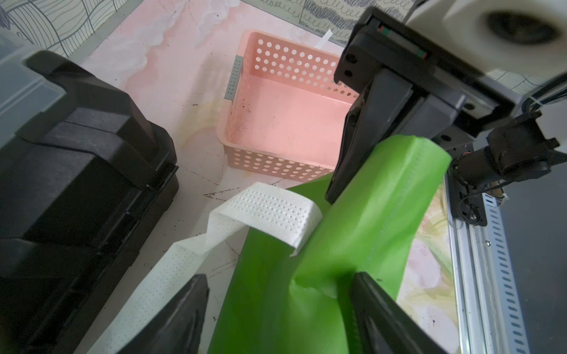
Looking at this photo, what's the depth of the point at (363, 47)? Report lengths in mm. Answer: 114 millimetres
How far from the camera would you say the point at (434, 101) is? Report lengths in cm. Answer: 11.1 centimetres
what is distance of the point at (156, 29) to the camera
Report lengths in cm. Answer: 38.7 centimetres
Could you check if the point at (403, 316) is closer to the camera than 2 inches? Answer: no
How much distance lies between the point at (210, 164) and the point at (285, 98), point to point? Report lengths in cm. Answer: 19.3 centimetres
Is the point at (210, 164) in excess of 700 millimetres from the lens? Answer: no
